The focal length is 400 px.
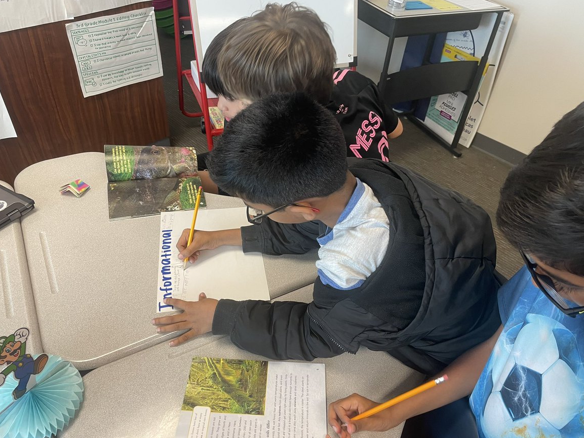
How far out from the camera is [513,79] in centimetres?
235

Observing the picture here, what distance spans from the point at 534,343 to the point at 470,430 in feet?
0.66

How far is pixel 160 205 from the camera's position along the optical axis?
107 cm

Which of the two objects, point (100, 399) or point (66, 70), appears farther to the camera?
point (66, 70)

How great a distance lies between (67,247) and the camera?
93 cm

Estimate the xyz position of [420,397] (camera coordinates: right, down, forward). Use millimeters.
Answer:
(238, 331, 741)

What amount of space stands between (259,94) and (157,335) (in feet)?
2.18

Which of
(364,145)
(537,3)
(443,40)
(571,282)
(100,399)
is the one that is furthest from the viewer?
(443,40)

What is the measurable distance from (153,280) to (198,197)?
0.29 metres

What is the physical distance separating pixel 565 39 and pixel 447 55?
654mm

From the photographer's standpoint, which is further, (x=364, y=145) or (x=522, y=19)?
(x=522, y=19)

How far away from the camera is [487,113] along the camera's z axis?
2.55 metres

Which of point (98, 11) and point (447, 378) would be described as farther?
point (98, 11)

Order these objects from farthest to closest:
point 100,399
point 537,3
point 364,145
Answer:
point 537,3 → point 364,145 → point 100,399

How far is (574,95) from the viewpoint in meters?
2.14

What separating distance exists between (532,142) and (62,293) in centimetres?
254

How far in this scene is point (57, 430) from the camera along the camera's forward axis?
2.10 ft

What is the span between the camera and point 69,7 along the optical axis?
156 cm

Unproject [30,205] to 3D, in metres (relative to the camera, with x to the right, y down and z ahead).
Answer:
(-0.65, -0.03, 0.99)

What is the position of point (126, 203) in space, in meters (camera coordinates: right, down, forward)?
(-0.44, -0.04, 1.05)

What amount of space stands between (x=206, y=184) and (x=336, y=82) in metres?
0.59

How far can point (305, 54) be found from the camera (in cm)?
105

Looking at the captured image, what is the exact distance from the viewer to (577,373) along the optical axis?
22.8 inches
